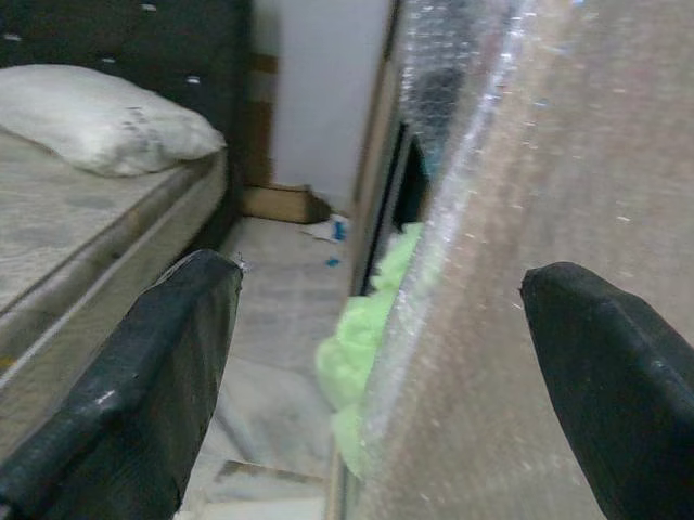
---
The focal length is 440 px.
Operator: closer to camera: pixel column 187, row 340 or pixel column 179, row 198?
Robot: pixel column 187, row 340
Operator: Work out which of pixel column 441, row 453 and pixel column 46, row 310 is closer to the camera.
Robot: pixel column 441, row 453
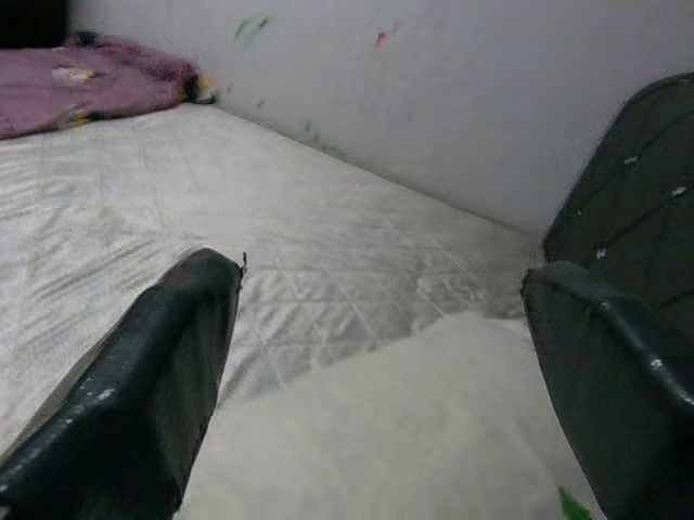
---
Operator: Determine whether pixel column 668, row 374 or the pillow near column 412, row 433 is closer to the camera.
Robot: pixel column 668, row 374
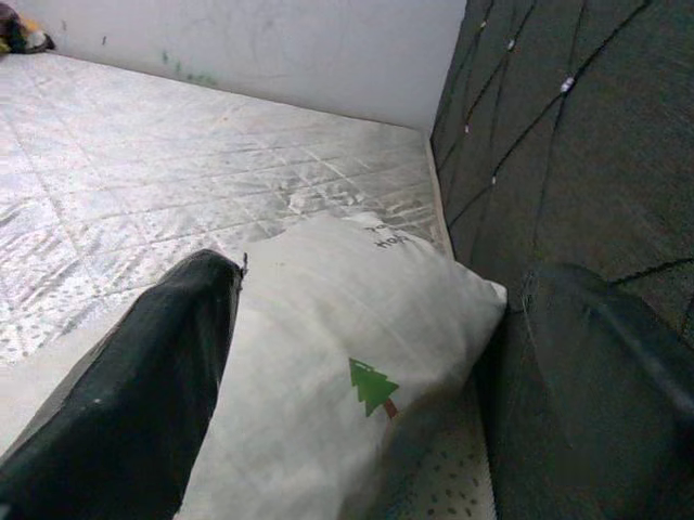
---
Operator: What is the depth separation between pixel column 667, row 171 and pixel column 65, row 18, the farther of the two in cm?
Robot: 99.7 centimeters
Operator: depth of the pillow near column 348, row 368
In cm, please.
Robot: 36.3 centimeters
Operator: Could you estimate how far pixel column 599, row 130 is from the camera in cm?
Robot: 40.1 centimeters
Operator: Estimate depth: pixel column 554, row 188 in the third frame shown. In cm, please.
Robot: 46.5 centimeters
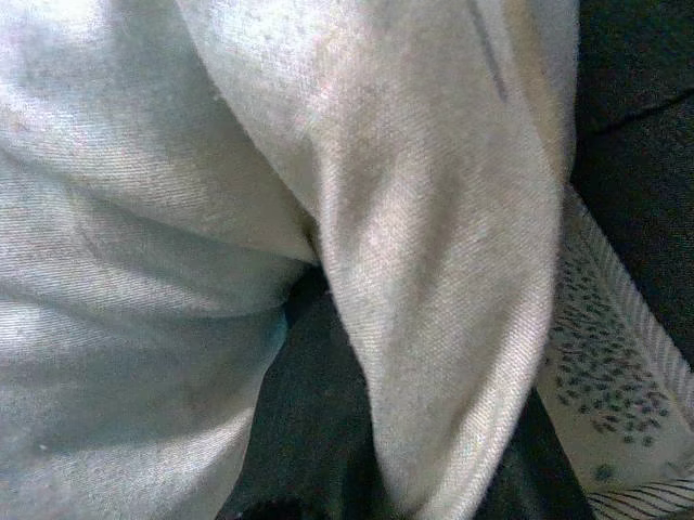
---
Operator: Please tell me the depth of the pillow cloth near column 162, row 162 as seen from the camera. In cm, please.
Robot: 5.6 centimeters
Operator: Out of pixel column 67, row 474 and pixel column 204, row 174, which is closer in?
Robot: pixel column 204, row 174
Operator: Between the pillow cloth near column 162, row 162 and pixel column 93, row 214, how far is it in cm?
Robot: 1.6 centimeters
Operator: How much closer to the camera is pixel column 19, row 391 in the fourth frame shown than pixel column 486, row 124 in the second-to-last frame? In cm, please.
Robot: 68.9 centimeters
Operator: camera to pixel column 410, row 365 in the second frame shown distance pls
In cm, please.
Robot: 49.2 centimeters
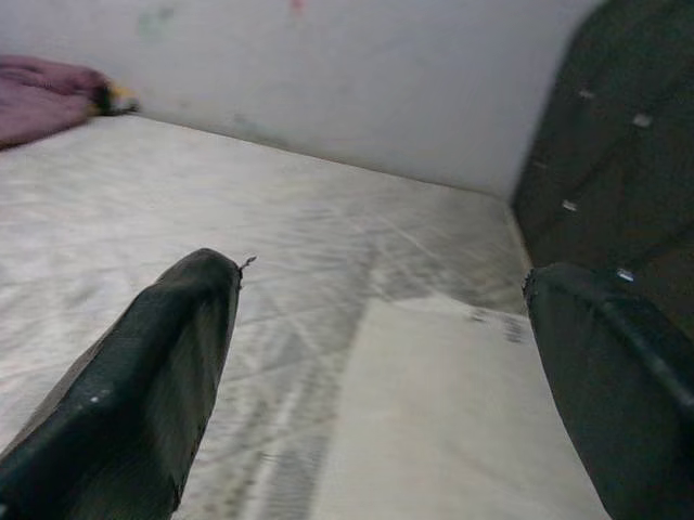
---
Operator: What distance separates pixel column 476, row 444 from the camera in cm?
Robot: 34.4 centimeters
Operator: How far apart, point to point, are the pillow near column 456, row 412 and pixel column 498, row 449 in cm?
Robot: 4.6 centimeters
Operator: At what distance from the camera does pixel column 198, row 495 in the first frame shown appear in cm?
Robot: 82.2 centimeters
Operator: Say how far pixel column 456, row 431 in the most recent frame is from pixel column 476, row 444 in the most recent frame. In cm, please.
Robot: 1.9 centimeters
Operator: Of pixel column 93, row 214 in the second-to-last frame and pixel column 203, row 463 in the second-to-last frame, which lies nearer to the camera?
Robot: pixel column 93, row 214 in the second-to-last frame
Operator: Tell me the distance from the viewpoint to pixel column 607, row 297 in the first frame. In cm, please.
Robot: 7.6 centimeters
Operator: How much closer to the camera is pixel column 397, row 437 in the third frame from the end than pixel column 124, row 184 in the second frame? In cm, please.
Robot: 55.0 centimeters
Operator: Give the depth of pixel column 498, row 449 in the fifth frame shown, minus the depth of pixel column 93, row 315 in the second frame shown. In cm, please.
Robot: -25.3 centimeters
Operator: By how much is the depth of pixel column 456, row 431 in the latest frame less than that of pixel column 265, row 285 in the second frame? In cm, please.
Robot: 40.7 centimeters
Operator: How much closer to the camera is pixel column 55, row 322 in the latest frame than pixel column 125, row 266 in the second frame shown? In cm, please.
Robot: 9.8 centimeters
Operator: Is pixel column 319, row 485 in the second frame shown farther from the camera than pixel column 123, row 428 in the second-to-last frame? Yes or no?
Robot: yes
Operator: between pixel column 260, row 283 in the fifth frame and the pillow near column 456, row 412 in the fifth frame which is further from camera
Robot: pixel column 260, row 283 in the fifth frame
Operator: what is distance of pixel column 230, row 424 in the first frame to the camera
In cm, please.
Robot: 95.4 centimeters
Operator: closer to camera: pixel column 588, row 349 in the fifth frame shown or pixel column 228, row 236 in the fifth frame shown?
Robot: pixel column 588, row 349 in the fifth frame shown
